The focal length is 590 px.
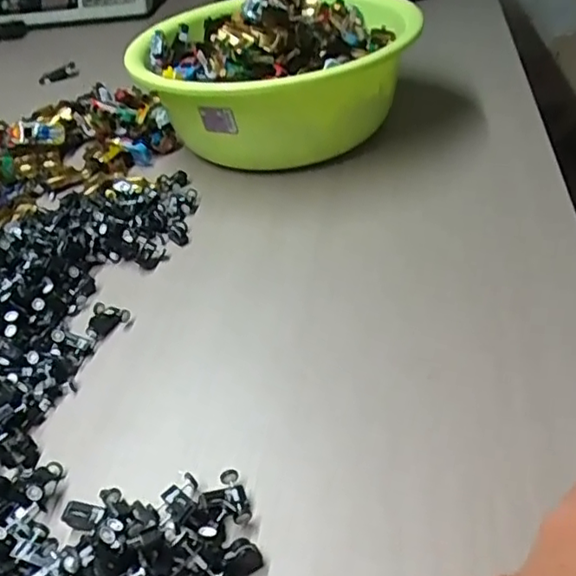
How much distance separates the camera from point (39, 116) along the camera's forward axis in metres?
0.746

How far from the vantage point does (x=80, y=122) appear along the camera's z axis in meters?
0.743

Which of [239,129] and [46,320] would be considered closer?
[46,320]

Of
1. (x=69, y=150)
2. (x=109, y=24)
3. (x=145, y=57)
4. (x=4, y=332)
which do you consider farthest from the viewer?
(x=109, y=24)

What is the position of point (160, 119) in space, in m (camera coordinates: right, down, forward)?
(-0.159, -0.212, 0.746)

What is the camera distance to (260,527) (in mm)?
338

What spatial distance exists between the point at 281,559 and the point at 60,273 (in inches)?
12.51

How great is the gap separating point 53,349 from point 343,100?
0.344 metres

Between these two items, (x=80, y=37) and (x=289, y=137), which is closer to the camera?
(x=289, y=137)

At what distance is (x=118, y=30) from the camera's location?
1259 millimetres

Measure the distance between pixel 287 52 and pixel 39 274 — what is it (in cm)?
33.9

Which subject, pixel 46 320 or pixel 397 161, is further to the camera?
pixel 397 161

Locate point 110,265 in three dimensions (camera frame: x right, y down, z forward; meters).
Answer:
(-0.164, -0.021, 0.552)

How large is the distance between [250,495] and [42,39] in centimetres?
121.8

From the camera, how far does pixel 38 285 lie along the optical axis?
48.9 centimetres

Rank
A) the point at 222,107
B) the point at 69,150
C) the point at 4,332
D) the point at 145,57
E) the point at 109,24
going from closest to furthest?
the point at 4,332, the point at 222,107, the point at 145,57, the point at 69,150, the point at 109,24

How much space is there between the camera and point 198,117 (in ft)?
1.975

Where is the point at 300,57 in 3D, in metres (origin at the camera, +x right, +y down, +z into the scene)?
(0.014, -0.239, 0.616)

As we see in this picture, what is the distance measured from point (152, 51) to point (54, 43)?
0.739m

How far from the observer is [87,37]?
1.266 metres

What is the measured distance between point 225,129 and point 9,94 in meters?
0.550

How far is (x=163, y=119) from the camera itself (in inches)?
29.07

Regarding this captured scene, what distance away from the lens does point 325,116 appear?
0.581 m
